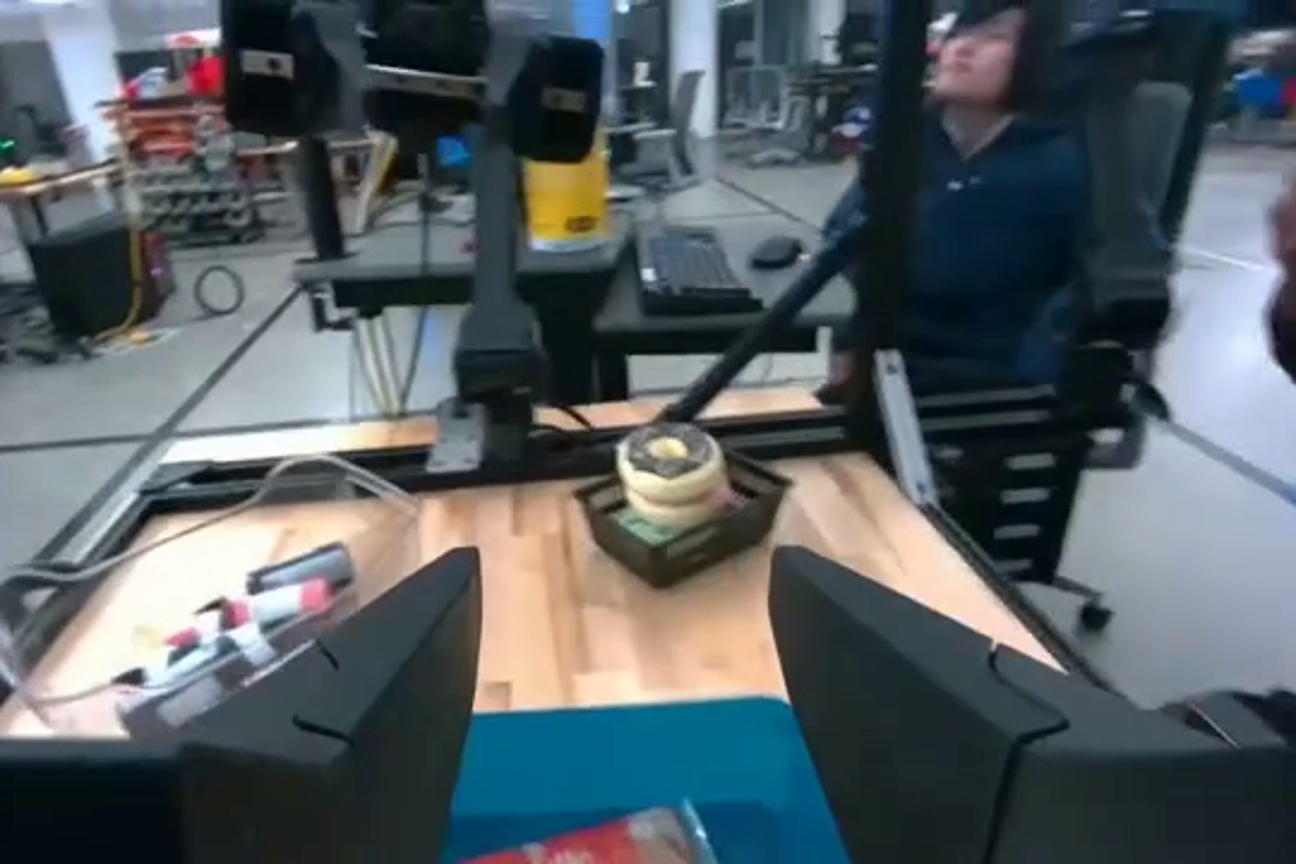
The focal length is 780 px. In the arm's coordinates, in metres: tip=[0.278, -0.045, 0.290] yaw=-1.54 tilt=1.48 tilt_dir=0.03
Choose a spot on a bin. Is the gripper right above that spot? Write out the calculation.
Bin: at (610, 738)
Going straight down, the gripper lands: below the picture
Error right in the picture ≈ -0.001 m
Error up in the picture ≈ 0.219 m
Picture right, in the arm's axes = (cos(yaw), sin(yaw)) = (cos(-1.54), sin(-1.54)) = (0.031, -1.000)
Picture up, in the arm's axes = (-sin(yaw), cos(yaw)) = (1.000, 0.031)
Move = error right × picture right + error up × picture up = -0.001 × (0.031, -1.000) + 0.219 × (1.000, 0.031) = (0.219, 0.008) m
Goal = tip + move = (0.278, -0.045) + (0.219, 0.008) = (0.497, -0.037) m
Length of the move = √(0.219² + 0.008²) = 0.219 m
Lined up (within 0.02 m)? 0.219 ≥ 0.02, so no
